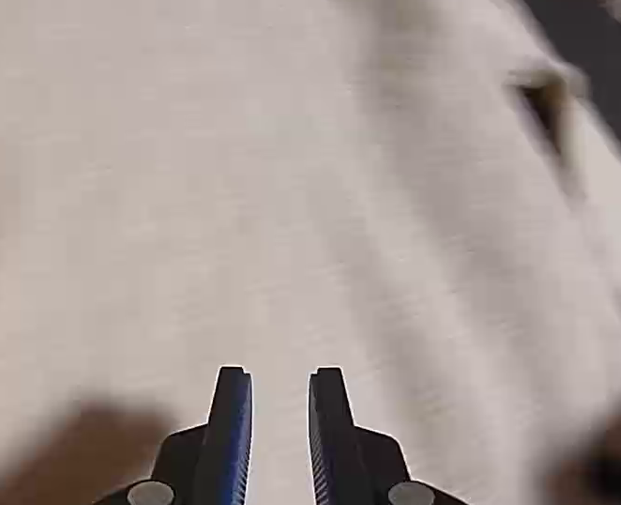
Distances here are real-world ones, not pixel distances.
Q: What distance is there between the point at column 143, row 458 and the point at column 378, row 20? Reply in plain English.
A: A straight line from the point at column 143, row 458 to the point at column 378, row 20 would be 10.9 inches long.
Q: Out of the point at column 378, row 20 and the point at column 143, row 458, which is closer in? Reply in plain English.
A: Of the point at column 143, row 458 and the point at column 378, row 20, the one nearer the lens is the point at column 143, row 458.
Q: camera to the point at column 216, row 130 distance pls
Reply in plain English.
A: By my estimate, the point at column 216, row 130 is 9.5 inches from the camera.
